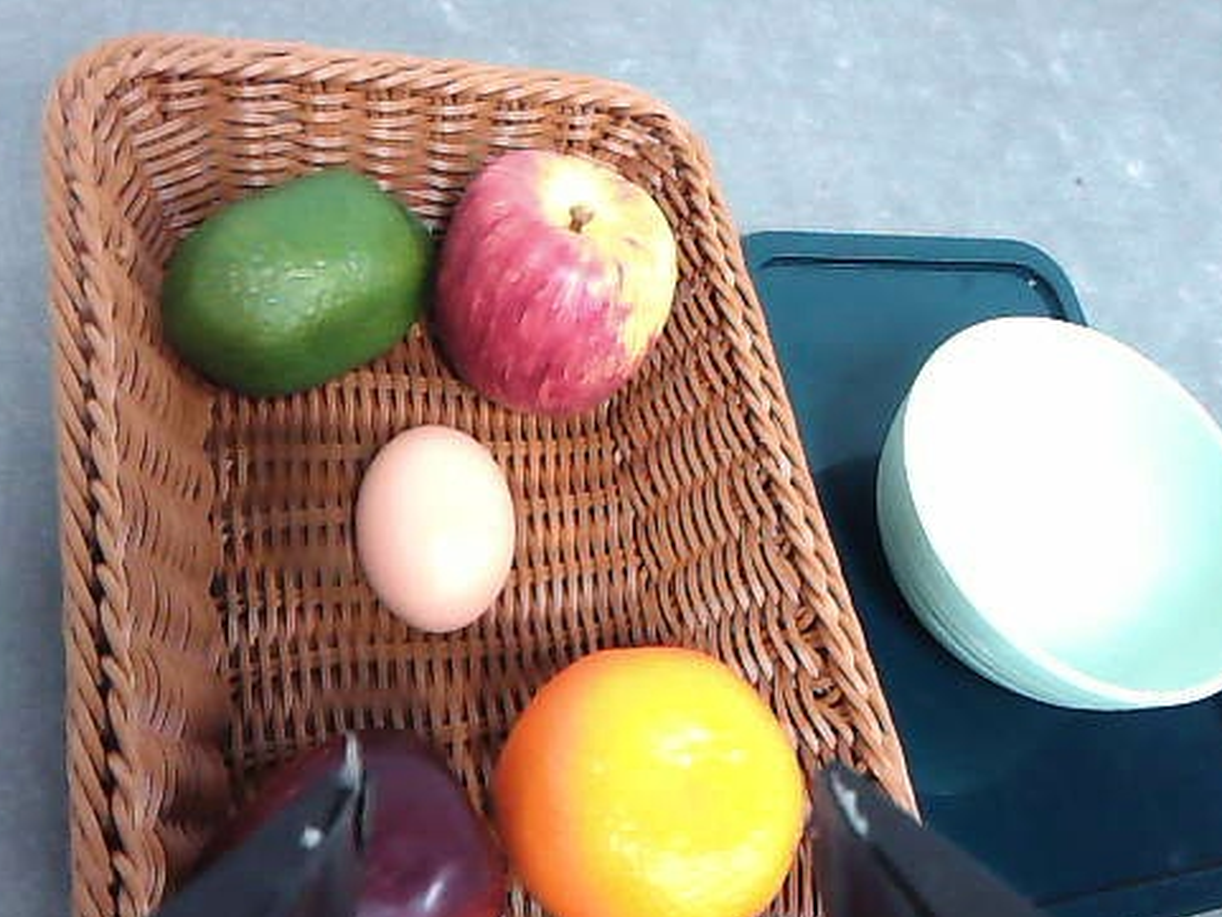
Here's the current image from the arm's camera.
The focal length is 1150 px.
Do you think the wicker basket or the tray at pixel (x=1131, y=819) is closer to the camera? the wicker basket
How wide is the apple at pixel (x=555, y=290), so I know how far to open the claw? 7 centimeters
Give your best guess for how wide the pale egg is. 4 centimeters
